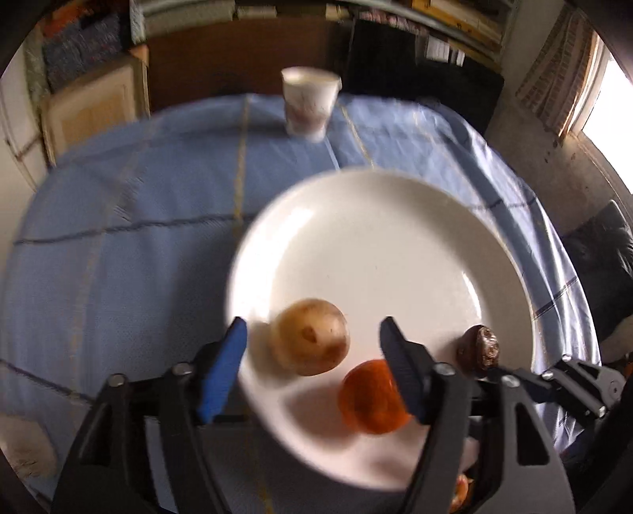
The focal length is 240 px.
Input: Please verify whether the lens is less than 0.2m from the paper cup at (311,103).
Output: No
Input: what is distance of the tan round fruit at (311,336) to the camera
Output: 0.121m
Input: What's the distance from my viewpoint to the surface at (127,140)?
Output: 0.267m
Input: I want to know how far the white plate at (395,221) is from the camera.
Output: 0.220m
